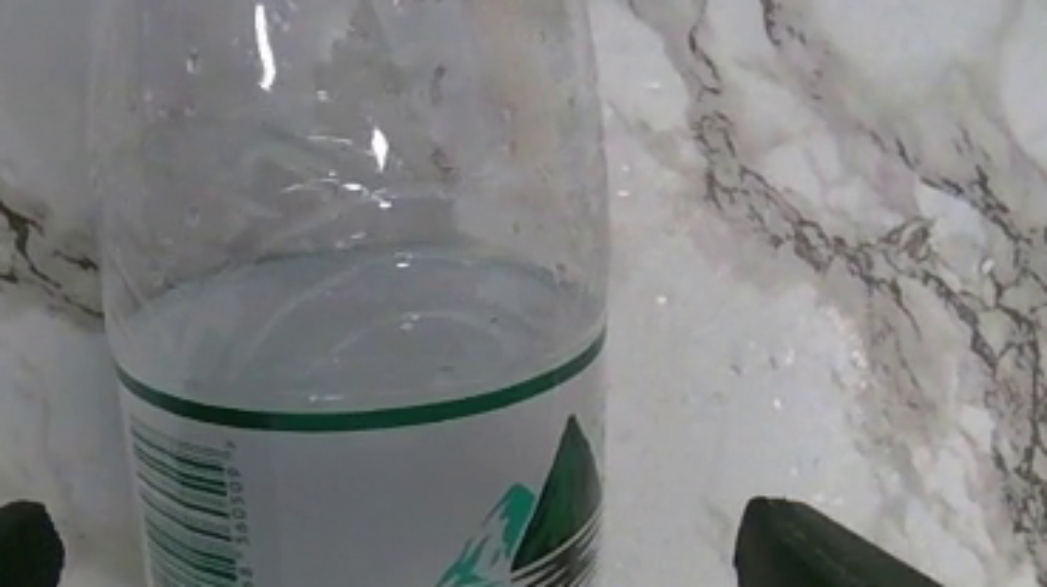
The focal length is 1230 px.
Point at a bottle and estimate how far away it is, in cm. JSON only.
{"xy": [347, 114], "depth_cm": 18.2}
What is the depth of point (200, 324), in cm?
13.8
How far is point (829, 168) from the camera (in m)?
0.201
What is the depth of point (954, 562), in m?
0.236
